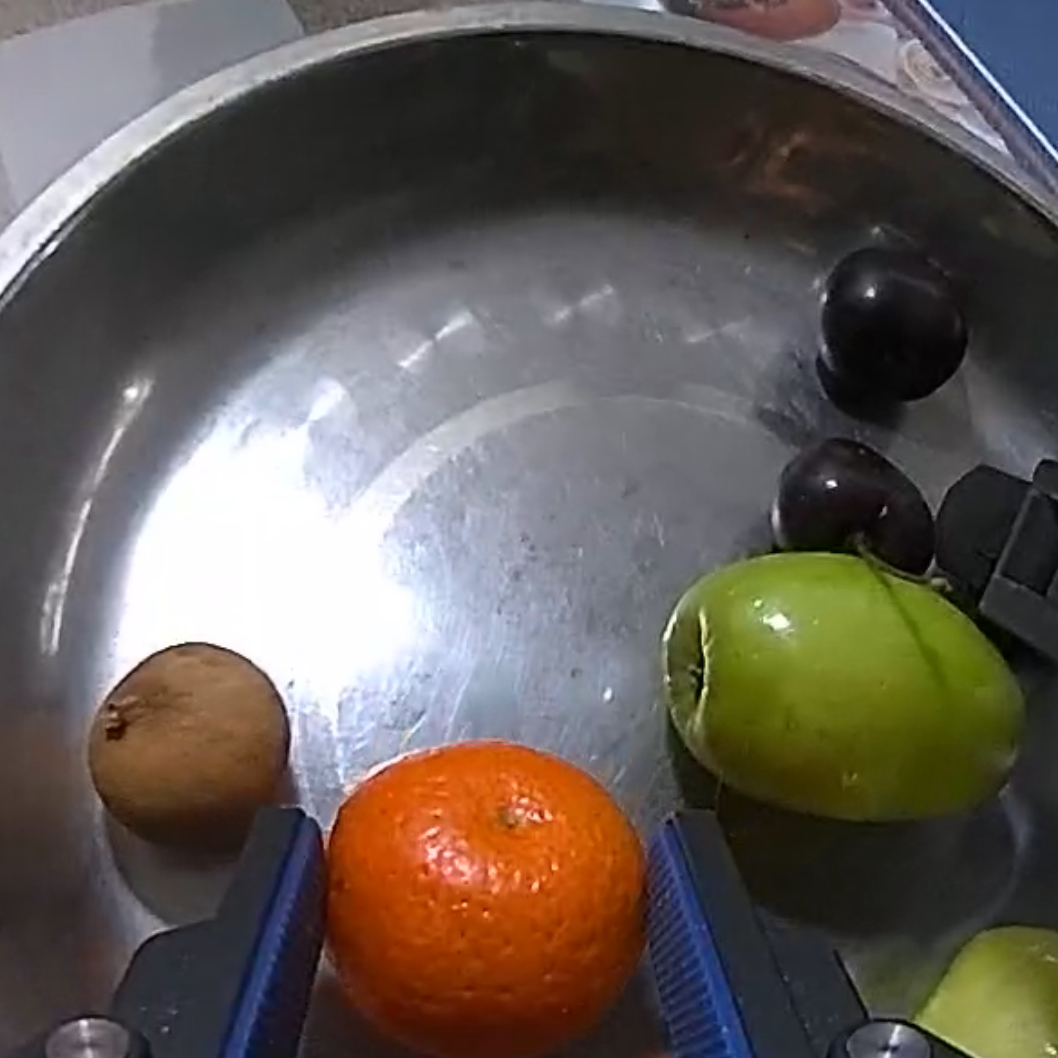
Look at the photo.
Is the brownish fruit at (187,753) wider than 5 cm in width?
no
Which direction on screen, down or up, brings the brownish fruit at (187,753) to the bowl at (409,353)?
up
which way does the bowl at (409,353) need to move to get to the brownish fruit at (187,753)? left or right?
left
